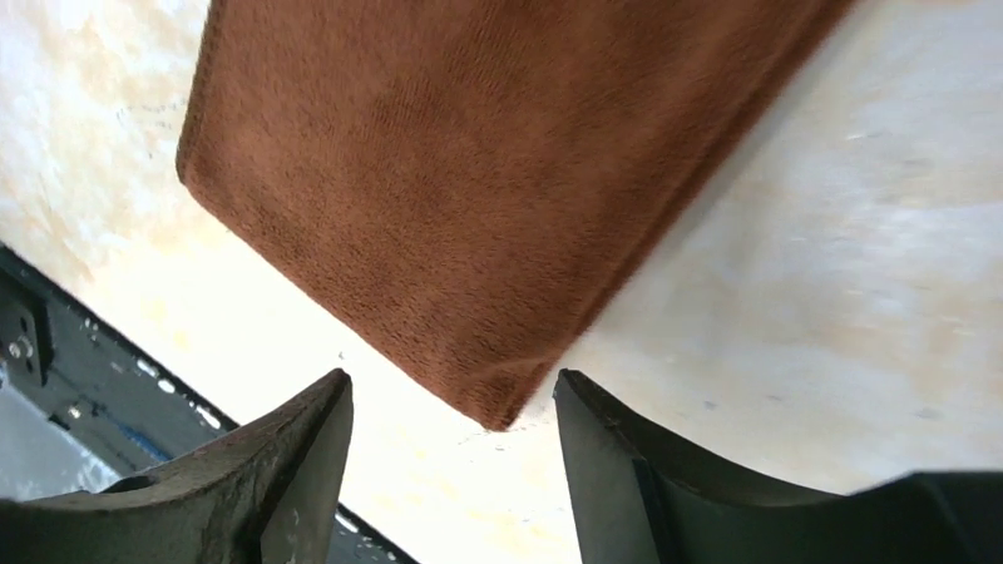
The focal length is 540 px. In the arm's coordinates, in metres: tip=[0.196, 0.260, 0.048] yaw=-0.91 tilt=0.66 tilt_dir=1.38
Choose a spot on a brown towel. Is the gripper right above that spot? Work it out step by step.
Brown towel: at (450, 151)
Where the gripper would land: (506, 331)
Gap right in the image ≈ -0.019 m
Gap up in the image ≈ 0.057 m
Image right, in the arm's axes = (cos(yaw), sin(yaw)) = (cos(-0.91), sin(-0.91)) = (0.614, -0.790)
Image up, in the arm's axes = (-sin(yaw), cos(yaw)) = (0.790, 0.614)
Move = gap right · image right + gap up · image up = -0.019 · (0.614, -0.790) + 0.057 · (0.790, 0.614) = (0.033, 0.050) m
Goal = tip + move = (0.196, 0.260) + (0.033, 0.050) = (0.229, 0.310) m
Distance to move = √(0.033² + 0.050²) = 0.060 m
Lined up (within 0.02 m)? 0.060 ≥ 0.02, so no
